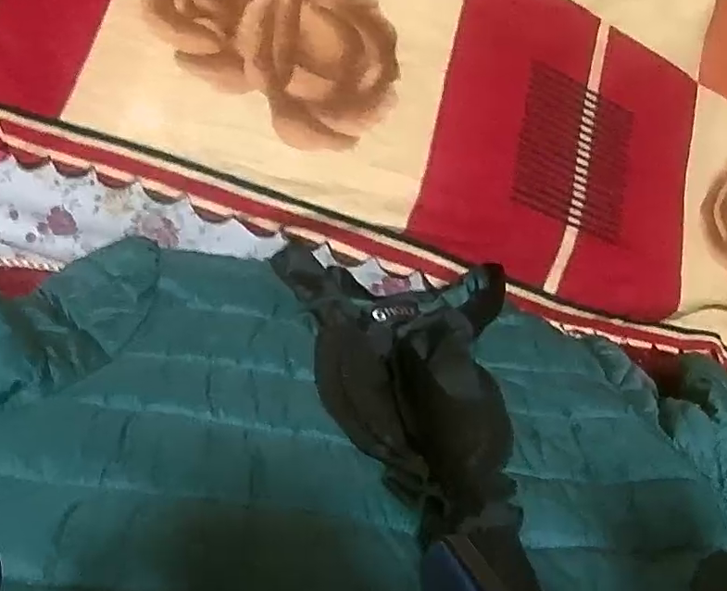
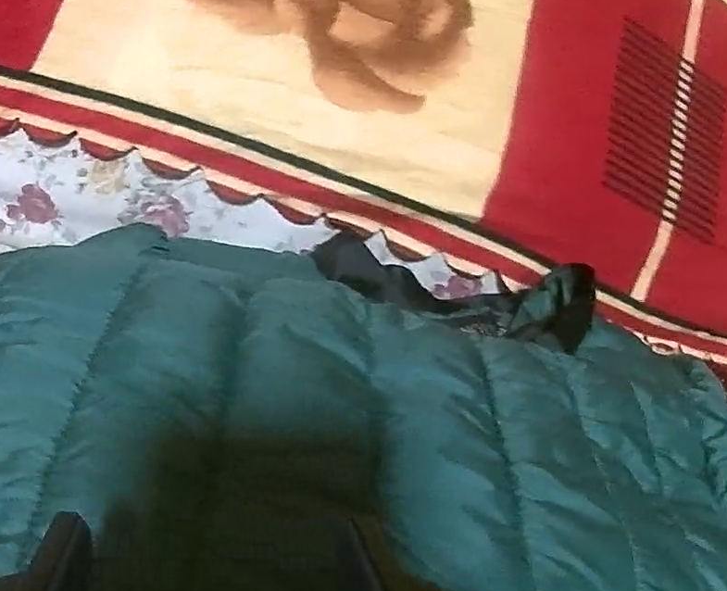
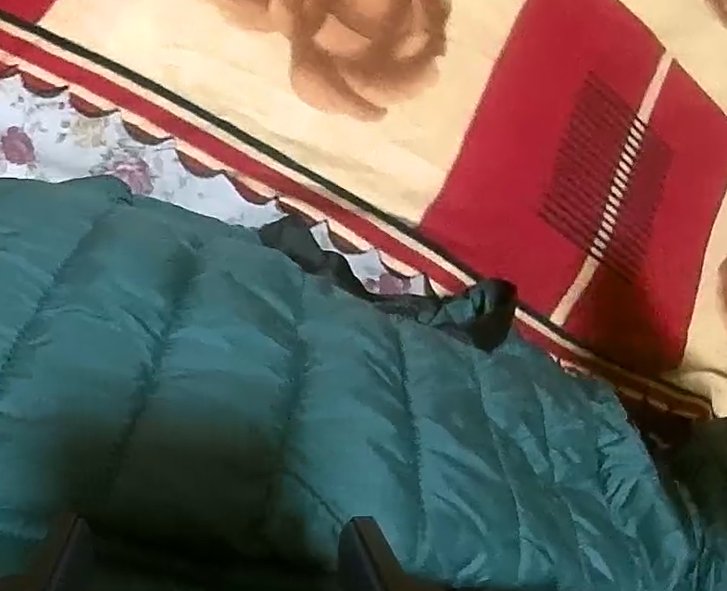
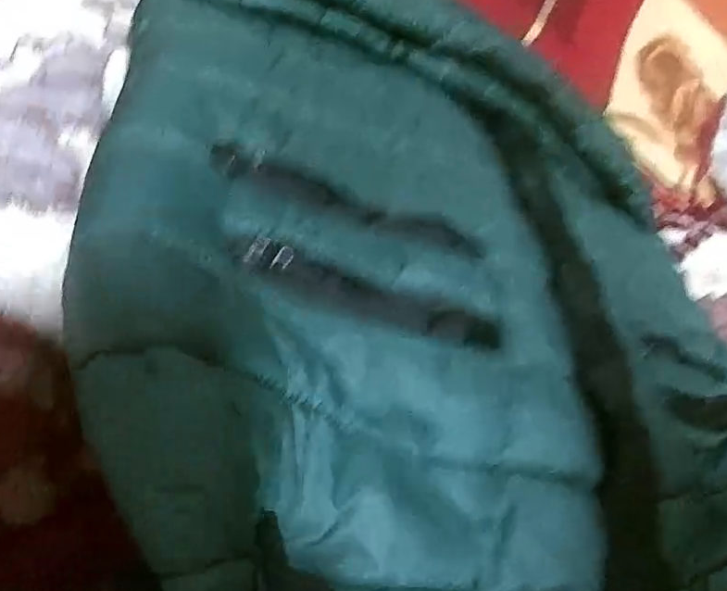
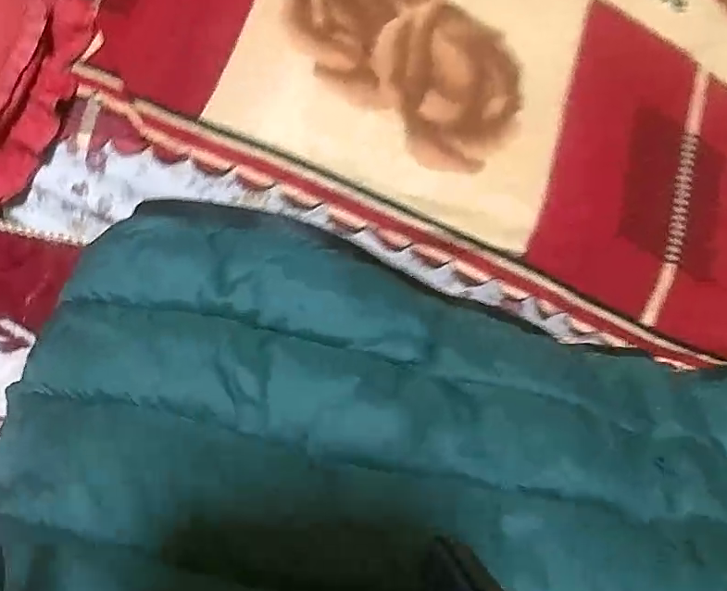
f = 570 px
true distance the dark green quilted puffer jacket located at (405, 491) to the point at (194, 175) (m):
0.334
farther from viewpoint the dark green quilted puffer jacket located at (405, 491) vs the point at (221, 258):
point at (221, 258)
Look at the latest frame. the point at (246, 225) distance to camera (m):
0.212
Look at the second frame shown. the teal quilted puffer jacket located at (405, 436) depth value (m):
0.179
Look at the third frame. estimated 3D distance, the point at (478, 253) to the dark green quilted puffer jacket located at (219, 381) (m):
0.254
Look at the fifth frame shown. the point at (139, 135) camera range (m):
0.409
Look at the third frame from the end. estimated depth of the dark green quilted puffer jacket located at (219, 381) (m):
0.184
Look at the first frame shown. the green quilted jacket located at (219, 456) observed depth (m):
0.235
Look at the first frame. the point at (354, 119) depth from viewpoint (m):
0.424
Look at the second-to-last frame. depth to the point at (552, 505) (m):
0.192
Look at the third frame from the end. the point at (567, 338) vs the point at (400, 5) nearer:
point at (400, 5)
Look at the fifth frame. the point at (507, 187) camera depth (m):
0.447
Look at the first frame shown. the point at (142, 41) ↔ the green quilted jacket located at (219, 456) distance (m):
0.322
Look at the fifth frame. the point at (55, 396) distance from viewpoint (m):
0.156
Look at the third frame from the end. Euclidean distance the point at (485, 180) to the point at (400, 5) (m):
0.131
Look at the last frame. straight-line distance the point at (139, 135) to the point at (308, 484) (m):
0.351
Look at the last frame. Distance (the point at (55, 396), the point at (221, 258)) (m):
0.074
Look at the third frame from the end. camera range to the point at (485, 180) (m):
0.387
